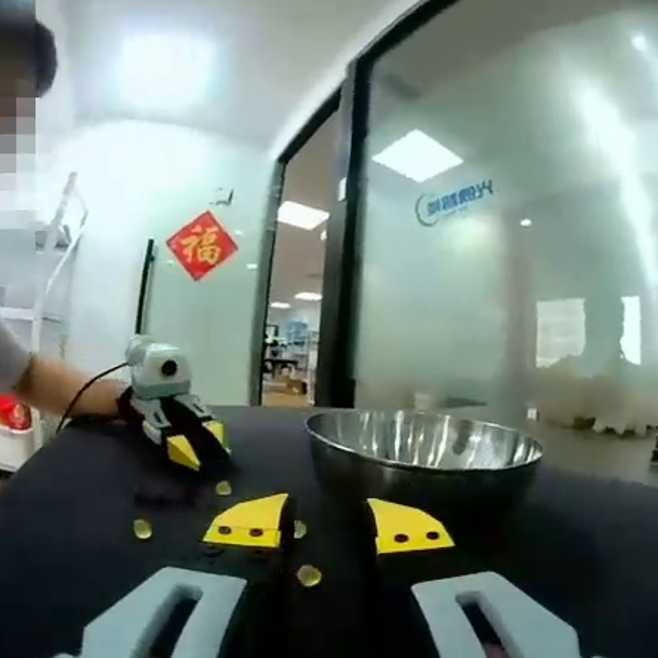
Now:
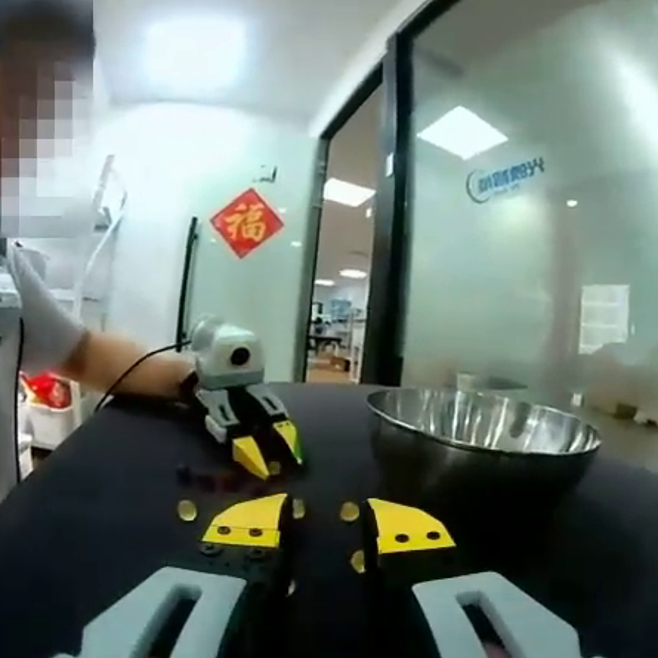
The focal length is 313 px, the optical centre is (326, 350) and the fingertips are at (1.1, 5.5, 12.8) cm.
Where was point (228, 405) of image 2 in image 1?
[161, 412]
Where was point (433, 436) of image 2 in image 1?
[372, 458]
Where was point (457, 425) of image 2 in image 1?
[400, 444]
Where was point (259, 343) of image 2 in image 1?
[186, 357]
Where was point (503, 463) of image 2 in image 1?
[441, 481]
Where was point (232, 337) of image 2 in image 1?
[161, 352]
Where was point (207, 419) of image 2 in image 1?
[144, 424]
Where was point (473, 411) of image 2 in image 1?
[416, 430]
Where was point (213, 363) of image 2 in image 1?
[146, 375]
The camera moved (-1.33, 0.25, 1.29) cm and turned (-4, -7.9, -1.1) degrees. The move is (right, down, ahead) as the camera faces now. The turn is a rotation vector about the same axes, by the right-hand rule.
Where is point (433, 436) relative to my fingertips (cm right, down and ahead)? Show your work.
In image 1: (372, 458)
Lens distortion: too large to triangulate
Depth by eye ≈ 16.3 cm
Right of the camera ≈ 6.0 cm
Down from the camera ≈ 4.8 cm
From the fingertips = (right, down, depth) - fingertips = (6.0, 4.8, 16.3) - (1.1, 5.5, 12.8) = (4.9, -0.7, 3.5) cm
Is that point where the fingertips would close? no
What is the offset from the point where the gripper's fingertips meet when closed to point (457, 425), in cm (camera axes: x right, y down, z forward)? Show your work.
In image 1: (400, 444)
Lens distortion: too large to triangulate
Depth by eye ≈ 27.8 cm
Right of the camera ≈ 12.7 cm
Down from the camera ≈ 7.2 cm
From the fingertips = (right, down, depth) - fingertips = (12.7, 7.2, 27.8) - (1.1, 5.5, 12.8) = (11.6, 1.7, 15.0) cm
Is that point where the fingertips would close? no
